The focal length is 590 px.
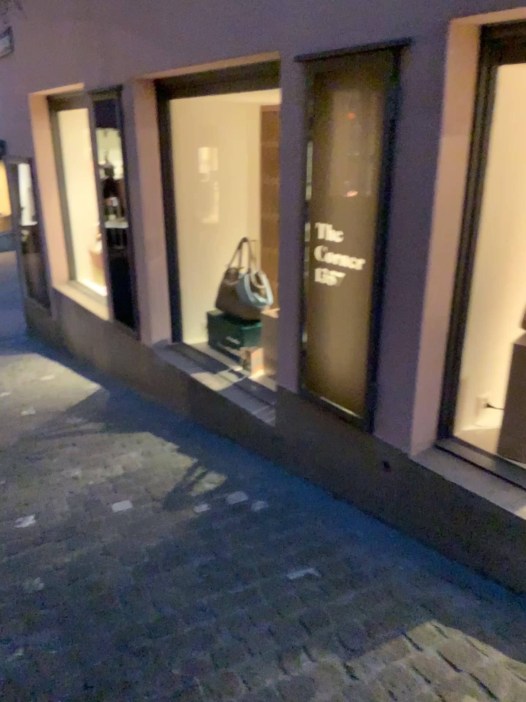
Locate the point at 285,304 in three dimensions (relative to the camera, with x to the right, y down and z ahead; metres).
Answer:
(0.11, -0.18, 2.68)

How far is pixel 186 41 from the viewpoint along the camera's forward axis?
2.91 metres

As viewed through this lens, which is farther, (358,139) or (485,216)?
(485,216)

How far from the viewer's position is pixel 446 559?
2146 millimetres

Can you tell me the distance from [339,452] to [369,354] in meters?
0.54

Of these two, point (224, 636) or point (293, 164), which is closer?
point (224, 636)

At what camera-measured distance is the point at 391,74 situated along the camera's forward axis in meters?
1.92

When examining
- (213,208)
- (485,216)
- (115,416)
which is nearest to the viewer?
(485,216)

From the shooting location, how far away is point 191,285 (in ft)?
13.8

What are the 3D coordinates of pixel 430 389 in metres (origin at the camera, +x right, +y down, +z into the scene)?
(0.65, 0.18, 2.26)

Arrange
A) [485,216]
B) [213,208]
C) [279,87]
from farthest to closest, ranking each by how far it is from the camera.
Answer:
[213,208] > [279,87] > [485,216]

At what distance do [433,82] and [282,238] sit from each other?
0.94 m

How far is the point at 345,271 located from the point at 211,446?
4.83 ft

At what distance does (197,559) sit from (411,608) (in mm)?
801

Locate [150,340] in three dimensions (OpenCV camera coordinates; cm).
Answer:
(-77, -2, 406)

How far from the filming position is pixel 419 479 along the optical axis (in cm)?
221

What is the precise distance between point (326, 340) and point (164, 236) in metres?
1.92

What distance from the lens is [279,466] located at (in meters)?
2.97

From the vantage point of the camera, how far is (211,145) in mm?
4035

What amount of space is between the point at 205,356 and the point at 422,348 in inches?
74.8

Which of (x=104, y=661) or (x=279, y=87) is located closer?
(x=104, y=661)

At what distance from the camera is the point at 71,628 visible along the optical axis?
192 cm

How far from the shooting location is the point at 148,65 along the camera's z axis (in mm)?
3305
